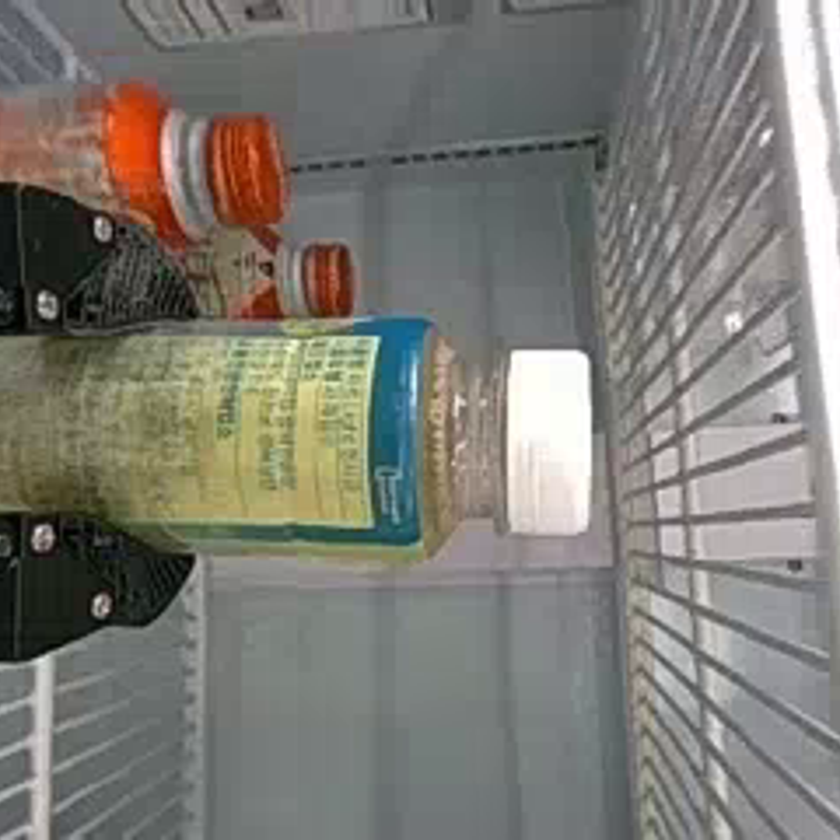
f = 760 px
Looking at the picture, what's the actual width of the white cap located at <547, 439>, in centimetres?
1.8 centimetres
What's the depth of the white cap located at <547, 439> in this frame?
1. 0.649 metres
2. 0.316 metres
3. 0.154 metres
3.
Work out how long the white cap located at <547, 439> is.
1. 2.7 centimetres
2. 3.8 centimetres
2.
